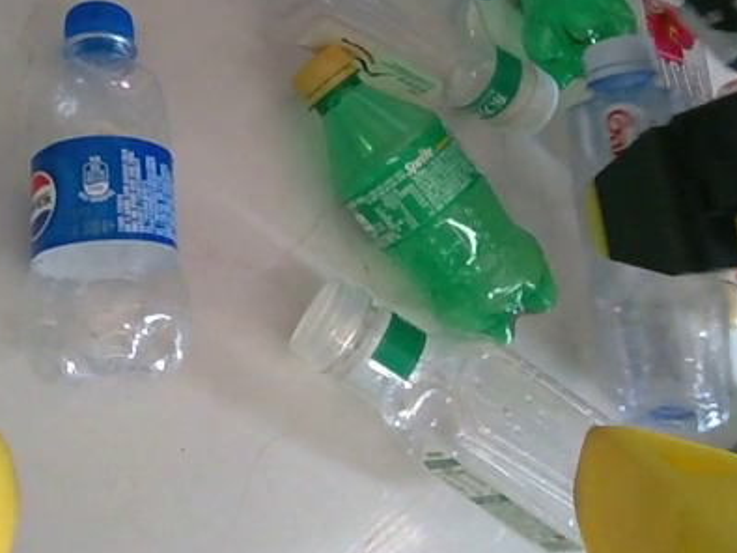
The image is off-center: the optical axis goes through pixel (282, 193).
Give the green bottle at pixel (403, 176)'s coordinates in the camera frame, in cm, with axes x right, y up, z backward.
5.4, 0.7, -32.8
